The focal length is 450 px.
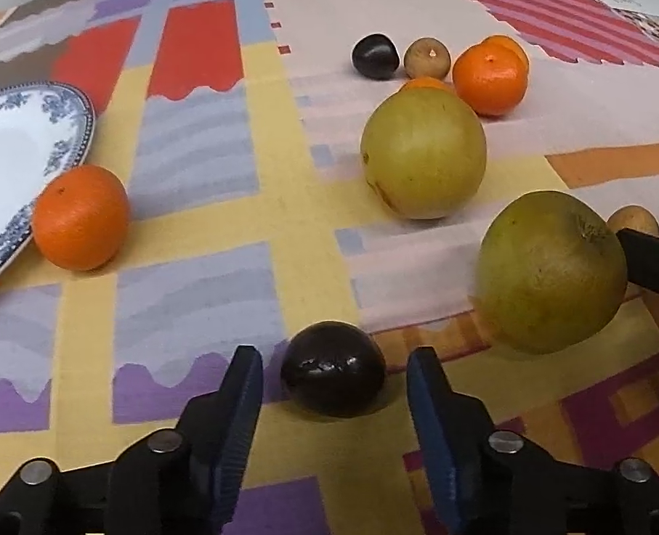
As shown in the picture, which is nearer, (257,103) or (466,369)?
(466,369)

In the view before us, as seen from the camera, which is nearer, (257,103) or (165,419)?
(165,419)

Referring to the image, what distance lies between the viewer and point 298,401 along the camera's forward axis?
4.63 inches

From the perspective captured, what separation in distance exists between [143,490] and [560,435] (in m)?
0.117

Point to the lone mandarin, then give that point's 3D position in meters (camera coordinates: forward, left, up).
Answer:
[80, 217], at (0.139, 0.088, 0.017)

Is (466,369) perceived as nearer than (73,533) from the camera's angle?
No

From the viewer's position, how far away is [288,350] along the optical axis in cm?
12.0

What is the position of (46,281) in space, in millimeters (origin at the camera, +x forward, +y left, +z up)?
(156, 115, -7)

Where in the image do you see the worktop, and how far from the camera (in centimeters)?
(223,223), 17.3 centimeters

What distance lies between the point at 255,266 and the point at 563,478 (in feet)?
0.398

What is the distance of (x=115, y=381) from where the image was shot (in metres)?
0.132

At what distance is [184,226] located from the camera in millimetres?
172

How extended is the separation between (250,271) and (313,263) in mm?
23

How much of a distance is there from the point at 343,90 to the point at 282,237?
0.364 ft

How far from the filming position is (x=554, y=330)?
0.114 metres

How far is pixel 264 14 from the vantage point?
1.019 ft

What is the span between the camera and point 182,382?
13.3 centimetres

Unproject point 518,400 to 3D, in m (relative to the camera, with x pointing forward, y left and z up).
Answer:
(0.127, -0.059, -0.042)

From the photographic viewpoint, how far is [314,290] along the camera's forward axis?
0.504 feet
